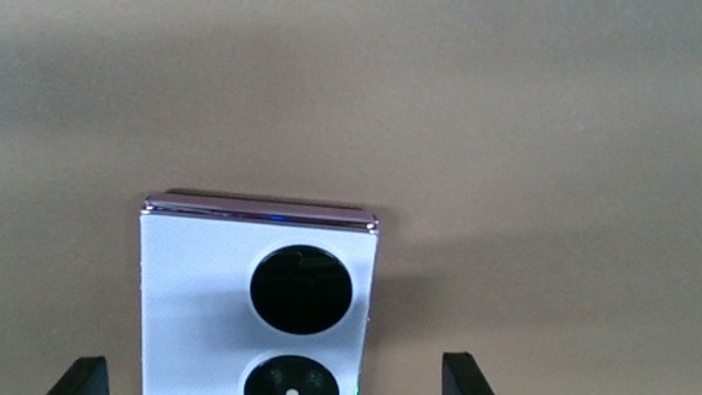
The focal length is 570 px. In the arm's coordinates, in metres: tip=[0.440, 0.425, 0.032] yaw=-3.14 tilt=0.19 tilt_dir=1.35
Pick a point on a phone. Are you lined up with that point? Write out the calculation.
Phone: at (255, 316)
Where the gripper would land: (280, 338)
Gap right in the picture ≈ -0.008 m
Gap up in the picture ≈ 0.008 m
Picture right, in the arm's axes = (cos(yaw), sin(yaw)) = (cos(-3.14), sin(-3.14)) = (-1.000, -0.002)
Picture up, in the arm's axes = (-sin(yaw), cos(yaw)) = (0.002, -1.000)
Move = gap right * picture right + gap up * picture up = -0.008 * (-1.000, -0.002) + 0.008 * (0.002, -1.000) = (0.008, -0.008) m
Goal = tip + move = (0.440, 0.425) + (0.008, -0.008) = (0.448, 0.417) m
Length of the move = sqrt(0.008^2 + (-0.008)^2) = 0.011 m
Lined up (within 0.02 m)? 0.011 < 0.02, so yes
